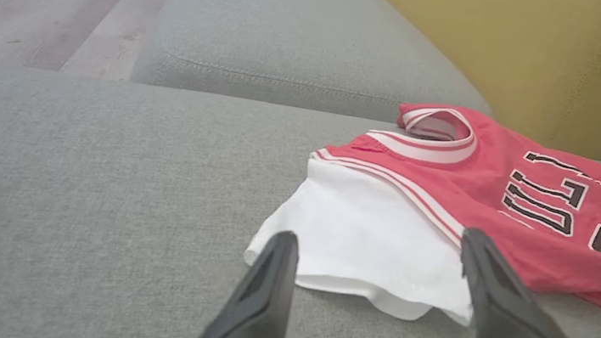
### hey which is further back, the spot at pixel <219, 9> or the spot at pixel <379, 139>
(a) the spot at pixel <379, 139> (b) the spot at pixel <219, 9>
b

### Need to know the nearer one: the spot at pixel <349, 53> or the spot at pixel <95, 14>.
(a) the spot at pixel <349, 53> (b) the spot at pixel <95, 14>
a

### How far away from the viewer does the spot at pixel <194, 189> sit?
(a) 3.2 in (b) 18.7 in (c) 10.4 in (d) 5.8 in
c

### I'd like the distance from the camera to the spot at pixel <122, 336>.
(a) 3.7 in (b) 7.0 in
b

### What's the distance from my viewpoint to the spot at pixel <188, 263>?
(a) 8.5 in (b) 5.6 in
a

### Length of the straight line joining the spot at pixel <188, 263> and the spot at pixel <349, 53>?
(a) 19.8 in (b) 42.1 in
a

